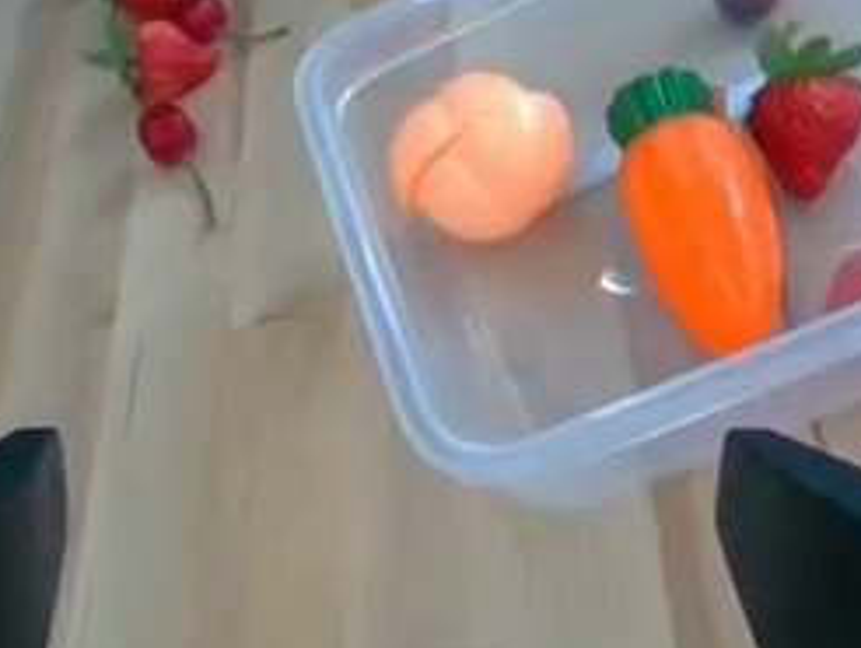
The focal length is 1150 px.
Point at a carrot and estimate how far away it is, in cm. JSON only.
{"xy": [691, 176], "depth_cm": 30.8}
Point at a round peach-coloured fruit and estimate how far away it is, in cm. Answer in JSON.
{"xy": [481, 145], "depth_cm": 33.6}
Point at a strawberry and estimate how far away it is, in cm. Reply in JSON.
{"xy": [806, 110], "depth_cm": 31.7}
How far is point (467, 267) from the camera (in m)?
0.367
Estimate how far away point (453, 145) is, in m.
0.338
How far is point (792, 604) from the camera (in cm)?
9.5
